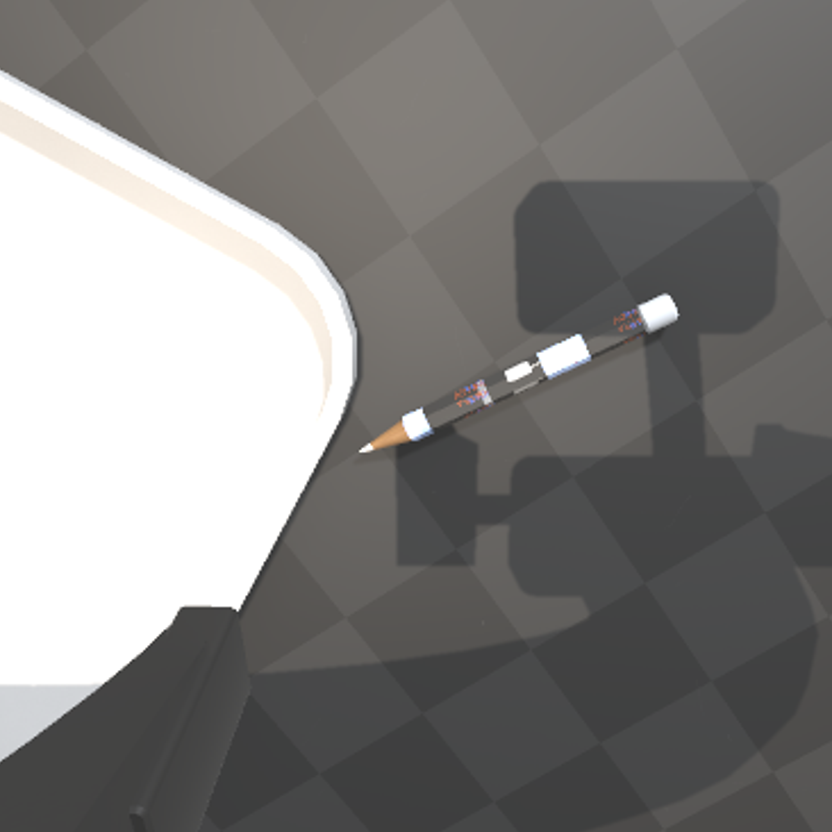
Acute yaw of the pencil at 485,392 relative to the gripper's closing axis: 26 degrees
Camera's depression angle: 74 degrees
